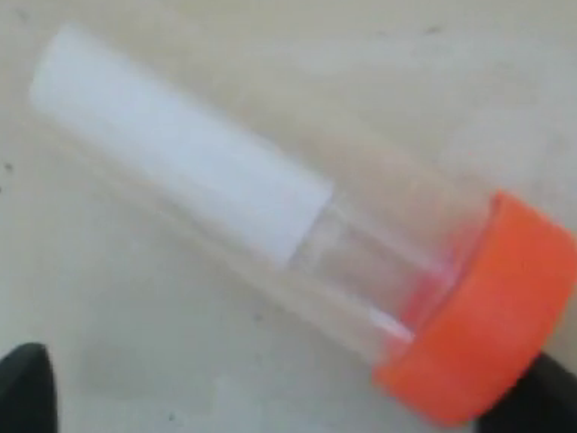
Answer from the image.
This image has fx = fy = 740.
Find the distance between the spot at (462, 125) and the camera. [mm] -> I'd estimate 123 millimeters.
Find the distance between the spot at (558, 218) and the camera. [mm] -> I'd estimate 124 millimeters.
Find the distance between the spot at (201, 263) and the camera. [mm] -> I'd estimate 131 millimeters.
Find the distance between the spot at (216, 222) and the camera. [mm] -> I'd estimate 129 millimeters.
Find the distance between the spot at (201, 426) and the camera. [mm] -> I'd estimate 136 millimeters.
